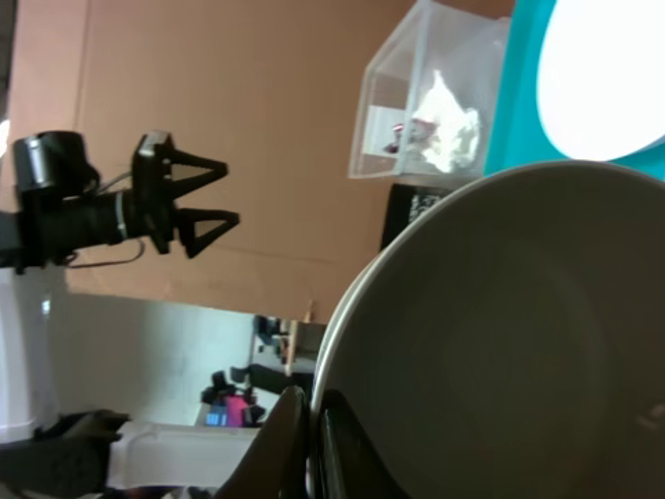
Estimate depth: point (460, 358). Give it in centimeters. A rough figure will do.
15 cm
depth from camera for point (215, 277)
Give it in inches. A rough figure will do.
40 in
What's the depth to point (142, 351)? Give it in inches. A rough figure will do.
153 in
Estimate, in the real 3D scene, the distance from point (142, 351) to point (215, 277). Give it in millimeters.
3302 mm
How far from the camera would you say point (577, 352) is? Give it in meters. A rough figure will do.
0.15 m
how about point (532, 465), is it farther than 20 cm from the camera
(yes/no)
no
